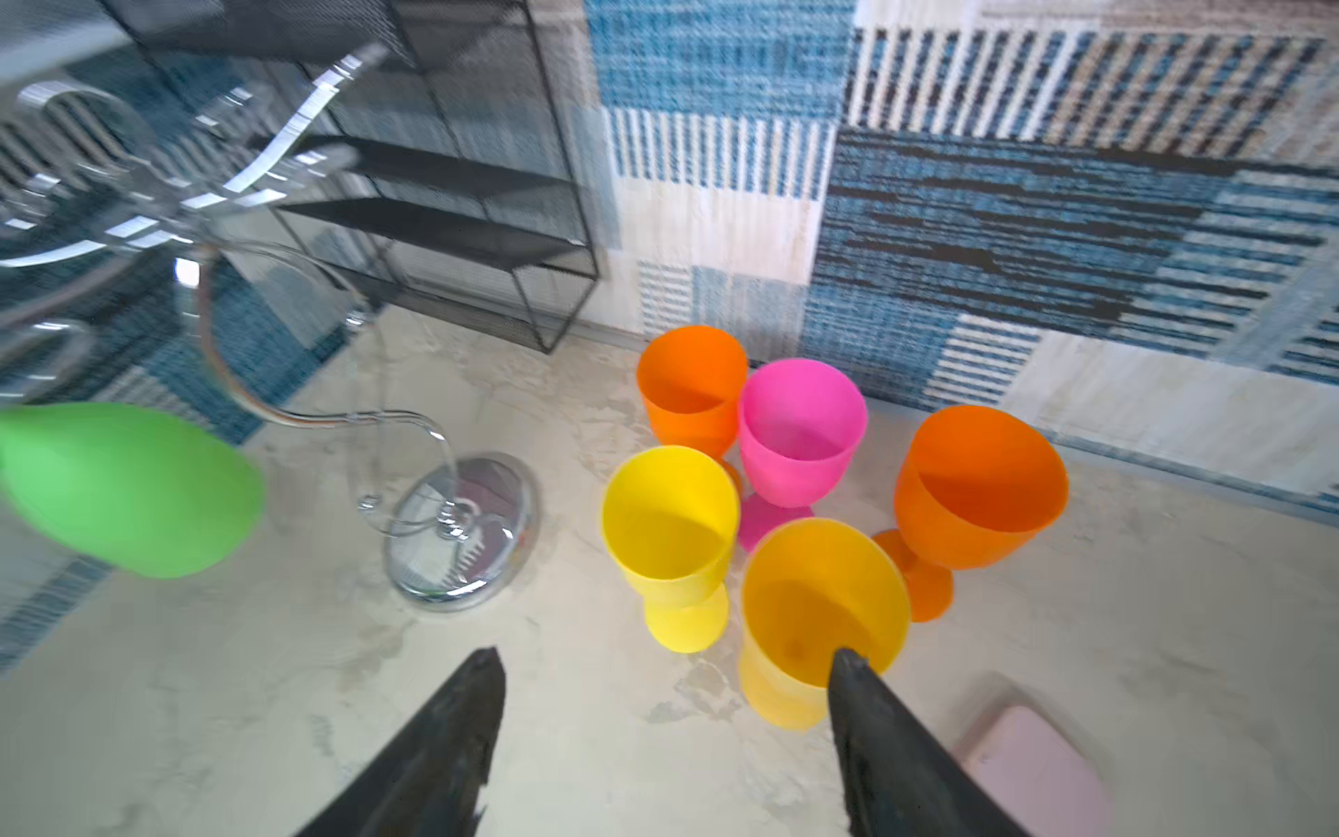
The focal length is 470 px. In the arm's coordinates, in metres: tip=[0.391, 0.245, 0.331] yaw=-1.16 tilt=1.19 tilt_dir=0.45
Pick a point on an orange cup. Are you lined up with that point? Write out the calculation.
Orange cup: at (983, 483)
Going straight down, the gripper lands at: (705, 808)
Gap right in the picture ≈ 0.198 m
Gap up in the picture ≈ 0.154 m
Picture right, in the arm's axes = (cos(yaw), sin(yaw)) = (cos(-1.16), sin(-1.16)) = (0.399, -0.917)
Picture up, in the arm's axes = (-sin(yaw), cos(yaw)) = (0.917, 0.399)
Move = gap right × picture right + gap up × picture up = 0.198 × (0.399, -0.917) + 0.154 × (0.917, 0.399) = (0.220, -0.120) m
Goal = tip + move = (0.391, 0.245) + (0.220, -0.120) = (0.611, 0.125) m
Distance to move = √(0.220² + (-0.120)²) = 0.251 m
Lined up (within 0.02 m)? 0.251 ≥ 0.02, so no
